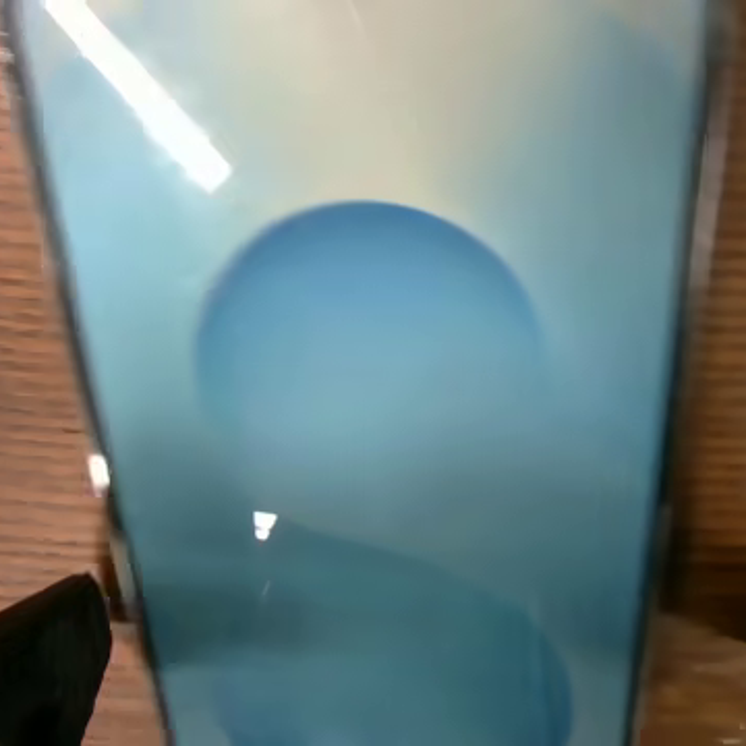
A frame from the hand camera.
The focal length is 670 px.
[INFO] left/right shift for the phone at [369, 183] (cm; use signs: + is left): +0.7
[INFO] depth to the phone (cm): 7.6
[INFO] the phone offset above or below gripper aim (wrist camera) (cm; positive means down): -5.8
